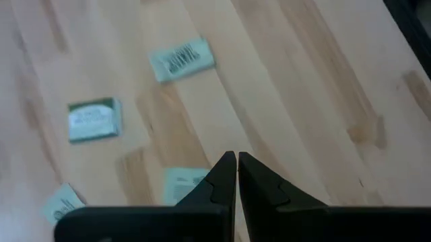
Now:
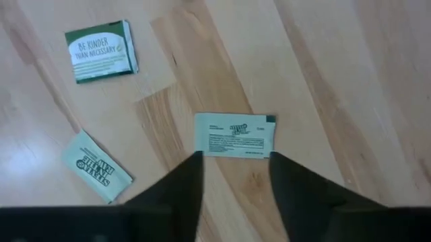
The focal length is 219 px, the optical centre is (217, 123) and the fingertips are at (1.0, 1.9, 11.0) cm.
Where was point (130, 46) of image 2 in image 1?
[118, 115]
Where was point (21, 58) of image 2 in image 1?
[29, 124]
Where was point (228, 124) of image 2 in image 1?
[191, 176]
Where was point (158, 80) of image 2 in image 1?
[137, 141]
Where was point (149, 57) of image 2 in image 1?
[131, 124]
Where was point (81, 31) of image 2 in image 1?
[81, 104]
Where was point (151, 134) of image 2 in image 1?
[127, 186]
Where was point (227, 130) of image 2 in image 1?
[191, 181]
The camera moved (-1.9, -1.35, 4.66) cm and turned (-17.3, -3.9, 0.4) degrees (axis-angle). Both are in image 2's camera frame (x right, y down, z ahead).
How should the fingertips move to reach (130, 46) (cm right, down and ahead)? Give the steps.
In image 1: (118, 115)
Lens distortion: small
Without the rotation = (118, 115) rotated by (17.3, 3.9, -0.4) degrees = (130, 48)
Shift in y = 48 - 46 = 2 px, too small to triangulate
Depth: about 16.6 cm
Right of the camera = (x - centre x) * depth / focal length = (130 - 217) * 16.6 / 219 = -6.6 cm
Down from the camera = (y - centre y) * depth / focal length = (46 - 123) * 16.6 / 219 = -5.8 cm
Offset = (right, down, depth) - fingertips = (-6.6, -5.8, 16.6) - (1.0, 1.9, 11.0) = (-7.6, -7.7, 5.6) cm
Between the fingers? no
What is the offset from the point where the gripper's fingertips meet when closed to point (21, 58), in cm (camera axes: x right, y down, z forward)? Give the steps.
In image 1: (29, 124)
Lens distortion: small, but there's too little parallax to triangulate reliably
Depth: about 17.6 cm
Right of the camera: about -15.9 cm
Down from the camera: about -5.3 cm
Offset = (right, down, depth) - fingertips = (-15.9, -5.3, 17.6) - (1.0, 1.9, 11.0) = (-16.9, -7.2, 6.6) cm
Between the fingers? no
